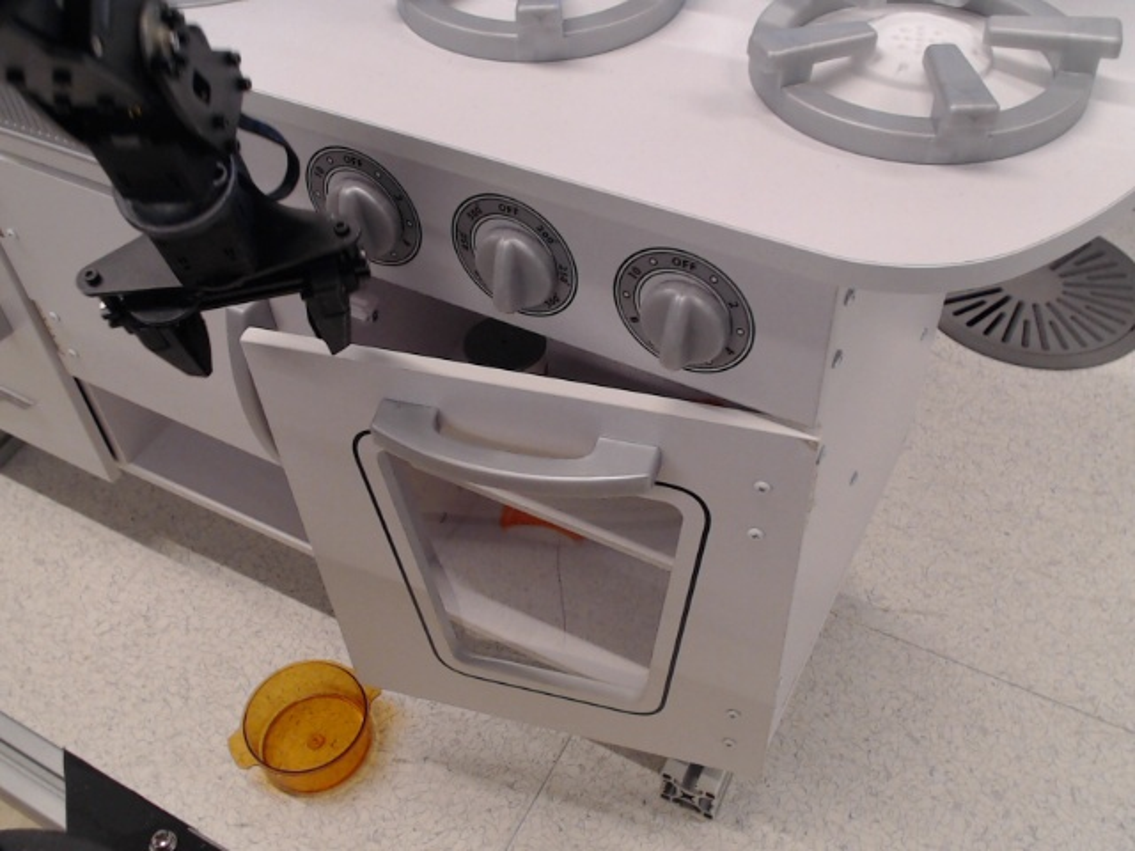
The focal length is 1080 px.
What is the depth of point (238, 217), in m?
0.373
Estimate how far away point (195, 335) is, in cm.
44.3
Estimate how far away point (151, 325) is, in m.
0.403
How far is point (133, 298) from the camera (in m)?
0.402
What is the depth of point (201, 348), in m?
0.447
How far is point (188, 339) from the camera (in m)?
0.431
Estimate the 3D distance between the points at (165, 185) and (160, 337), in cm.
8.9
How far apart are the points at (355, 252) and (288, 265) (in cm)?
2.8
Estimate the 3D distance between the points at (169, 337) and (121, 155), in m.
0.101
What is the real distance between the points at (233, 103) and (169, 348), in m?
0.115
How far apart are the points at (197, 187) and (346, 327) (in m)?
0.104
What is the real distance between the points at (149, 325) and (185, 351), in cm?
2.4
